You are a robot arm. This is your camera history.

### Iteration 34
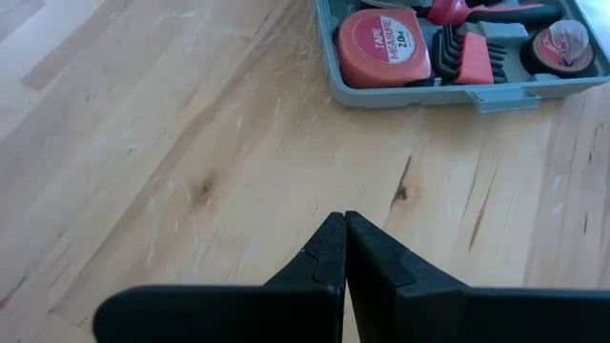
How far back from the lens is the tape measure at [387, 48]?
0.196 m.
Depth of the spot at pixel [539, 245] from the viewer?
0.192 m.
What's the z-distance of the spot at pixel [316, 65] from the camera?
0.216 m.
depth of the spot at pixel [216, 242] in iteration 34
0.168 m.

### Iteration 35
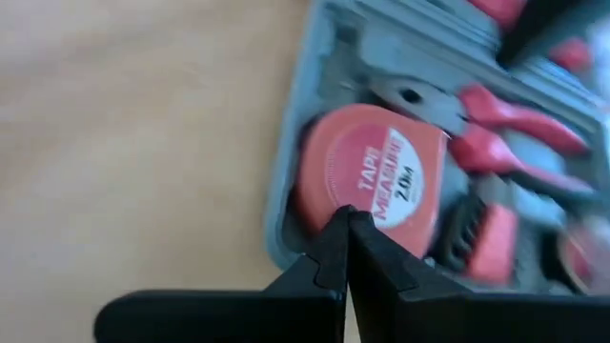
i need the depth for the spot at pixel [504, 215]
0.148 m.
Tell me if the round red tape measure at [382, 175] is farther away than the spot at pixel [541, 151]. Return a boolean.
False
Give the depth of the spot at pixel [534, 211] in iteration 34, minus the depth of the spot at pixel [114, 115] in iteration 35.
0.089 m.
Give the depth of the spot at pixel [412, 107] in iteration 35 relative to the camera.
0.148 m.
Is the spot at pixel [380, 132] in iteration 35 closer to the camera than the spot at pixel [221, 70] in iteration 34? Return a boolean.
True
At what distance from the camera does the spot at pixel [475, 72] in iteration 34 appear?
0.204 m.
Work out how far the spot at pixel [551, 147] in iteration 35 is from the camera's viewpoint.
0.181 m.
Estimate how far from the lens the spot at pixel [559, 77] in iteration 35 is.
0.191 m.
